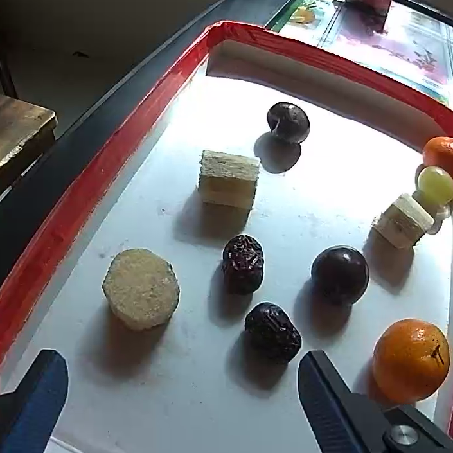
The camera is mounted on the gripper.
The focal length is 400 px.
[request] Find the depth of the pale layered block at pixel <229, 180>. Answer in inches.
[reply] 7.3 inches.
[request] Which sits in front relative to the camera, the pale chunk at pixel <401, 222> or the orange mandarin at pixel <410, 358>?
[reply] The orange mandarin.
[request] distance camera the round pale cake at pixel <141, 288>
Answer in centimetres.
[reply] 15.8 centimetres.
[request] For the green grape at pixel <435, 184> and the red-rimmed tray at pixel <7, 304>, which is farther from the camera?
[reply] The green grape.
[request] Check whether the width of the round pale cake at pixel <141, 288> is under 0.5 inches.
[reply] No.
